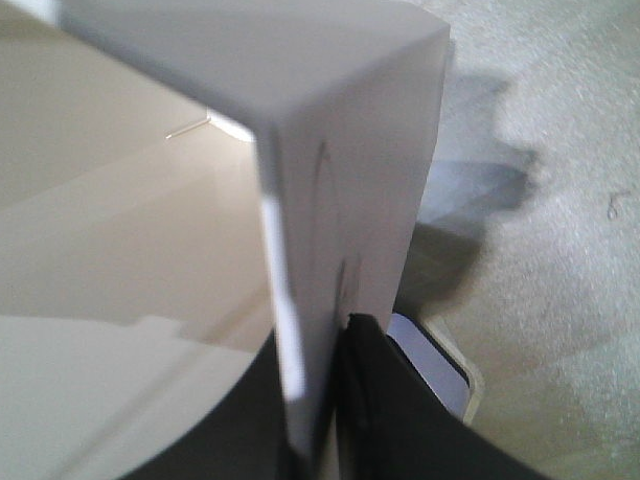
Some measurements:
1. I want to know how far pixel [65, 324] is from the camera.
0.279 meters.
2. I need the actual distance from pixel [93, 384] to pixel [190, 345], not the on-screen one.
0.054 meters.
3. Pick the nearer of pixel [417, 387] and pixel [190, 345].
Pixel [417, 387].
4. Please determine how far apart pixel [335, 415] and pixel [476, 227] are.
0.631 meters.
5. What is the distance between the camera and pixel [335, 415]?
0.112 meters.
